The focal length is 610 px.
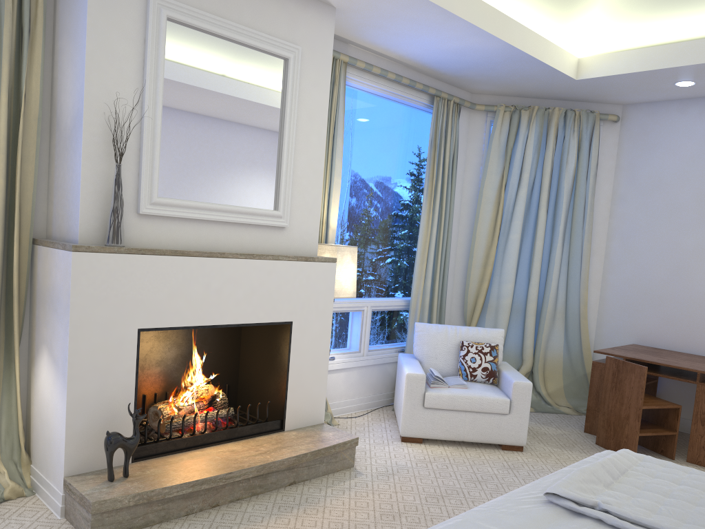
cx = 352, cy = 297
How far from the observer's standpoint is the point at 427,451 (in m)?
3.72

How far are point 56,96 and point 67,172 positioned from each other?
377 mm

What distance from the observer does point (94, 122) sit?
2531mm

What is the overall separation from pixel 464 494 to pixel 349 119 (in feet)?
8.28

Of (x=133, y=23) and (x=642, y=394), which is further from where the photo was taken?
(x=642, y=394)

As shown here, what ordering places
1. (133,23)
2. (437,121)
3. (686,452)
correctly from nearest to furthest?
(133,23) < (686,452) < (437,121)

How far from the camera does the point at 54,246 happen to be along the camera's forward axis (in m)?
2.57

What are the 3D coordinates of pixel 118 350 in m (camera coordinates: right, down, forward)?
(-1.00, 0.23, 2.62)

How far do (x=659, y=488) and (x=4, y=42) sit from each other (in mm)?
2977

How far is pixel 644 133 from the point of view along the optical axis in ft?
15.8

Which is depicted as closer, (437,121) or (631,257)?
(437,121)

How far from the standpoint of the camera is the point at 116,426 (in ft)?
8.71

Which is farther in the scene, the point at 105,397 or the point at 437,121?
the point at 437,121

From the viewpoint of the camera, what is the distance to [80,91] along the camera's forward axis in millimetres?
2515

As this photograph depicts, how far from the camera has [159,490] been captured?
2494 mm

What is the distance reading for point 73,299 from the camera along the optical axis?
2461 millimetres

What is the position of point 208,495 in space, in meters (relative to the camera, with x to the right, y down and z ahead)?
(-0.64, 0.88, 2.71)

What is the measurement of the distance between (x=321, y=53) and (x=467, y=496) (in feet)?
8.10

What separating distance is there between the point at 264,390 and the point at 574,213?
9.70 ft

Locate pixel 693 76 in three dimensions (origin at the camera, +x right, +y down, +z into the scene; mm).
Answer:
(2265, -1463, 4047)

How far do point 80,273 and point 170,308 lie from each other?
1.42 ft

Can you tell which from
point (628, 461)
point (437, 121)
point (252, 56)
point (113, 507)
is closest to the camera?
point (628, 461)

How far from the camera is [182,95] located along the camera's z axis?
2.78m
